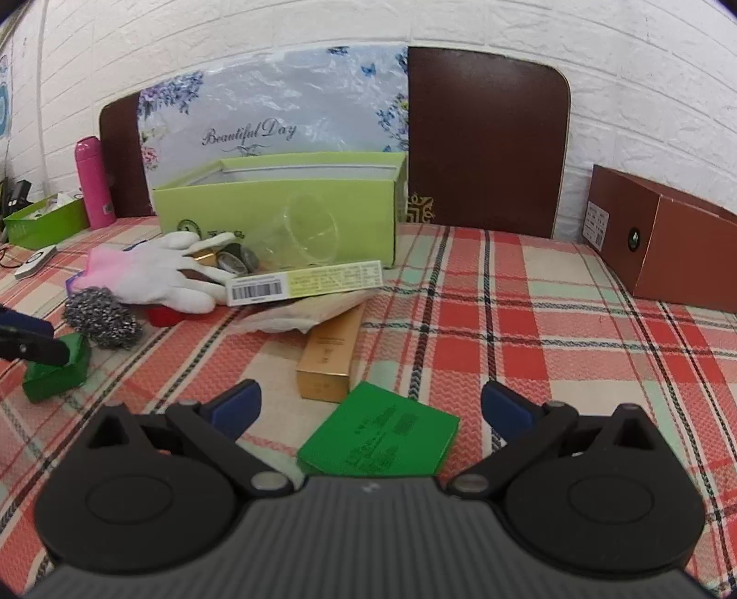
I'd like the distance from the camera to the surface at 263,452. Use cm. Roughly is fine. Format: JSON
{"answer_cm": 16}
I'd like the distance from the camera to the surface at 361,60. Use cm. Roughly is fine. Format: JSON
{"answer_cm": 37}
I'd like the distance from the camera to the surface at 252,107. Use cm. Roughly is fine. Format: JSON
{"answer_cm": 43}
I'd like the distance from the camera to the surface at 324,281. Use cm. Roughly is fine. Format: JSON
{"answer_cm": 25}
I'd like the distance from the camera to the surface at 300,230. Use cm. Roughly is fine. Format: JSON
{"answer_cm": 32}
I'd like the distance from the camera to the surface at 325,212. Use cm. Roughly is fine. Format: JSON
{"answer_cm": 31}
